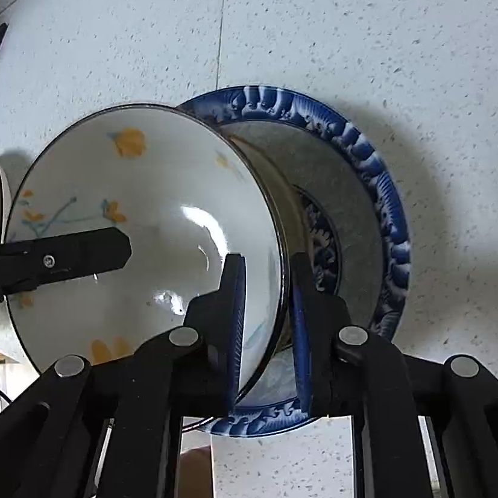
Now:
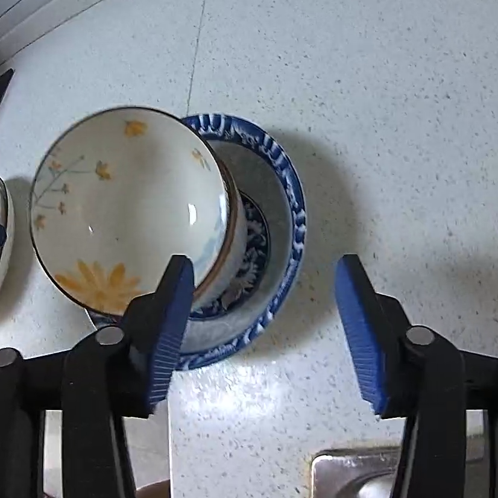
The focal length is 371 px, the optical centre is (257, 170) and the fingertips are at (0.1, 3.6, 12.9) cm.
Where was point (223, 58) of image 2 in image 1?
[260, 2]
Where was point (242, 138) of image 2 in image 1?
[307, 123]
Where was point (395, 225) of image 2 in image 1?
[495, 241]
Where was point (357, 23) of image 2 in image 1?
out of view
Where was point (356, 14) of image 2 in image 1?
out of view
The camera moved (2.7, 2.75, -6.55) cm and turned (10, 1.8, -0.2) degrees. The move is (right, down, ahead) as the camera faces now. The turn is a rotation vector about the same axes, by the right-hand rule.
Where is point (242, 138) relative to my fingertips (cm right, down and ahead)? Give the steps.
Same point in image 1: (307, 123)
Lens distortion: small
Without the rotation = (307, 123) rotated by (-10, -1.8, 0.2) degrees = (295, 188)
Disparity in x = 295 - 242 = 53 px
Pixels from centre = 295 - 257 = 38 px
Depth = (focal length · move right - pixels from centre · move ahead) / disparity = (371 · 2.7 - 38 · (-6.55)) / 53 = (1001.7 - (-248.9)) / 53 = 1250.6 / 53 = 23.6 cm
Right of the camera = (x - centre x) · depth / focal length = (242 - 257) · 23.6 / 371 = -1.0 cm
Down from the camera = (y - centre y) · depth / focal length = (138 - 170) · 23.6 / 371 = -2.0 cm
From the fingertips = (right, down, depth) - fingertips = (-1.0, -2.0, 23.6) - (0.1, 3.6, 12.9) = (-1.1, -5.6, 10.7) cm
Between the fingers? no
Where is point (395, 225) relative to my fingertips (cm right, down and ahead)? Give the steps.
Same point in image 1: (495, 241)
Lens distortion: too large to triangulate
Depth ≈ 21.0 cm
Right of the camera ≈ 8.3 cm
Down from the camera ≈ 3.3 cm
From the fingertips = (right, down, depth) - fingertips = (8.3, 3.3, 21.0) - (0.1, 3.6, 12.9) = (8.2, -0.3, 8.1) cm
Between the fingers? no
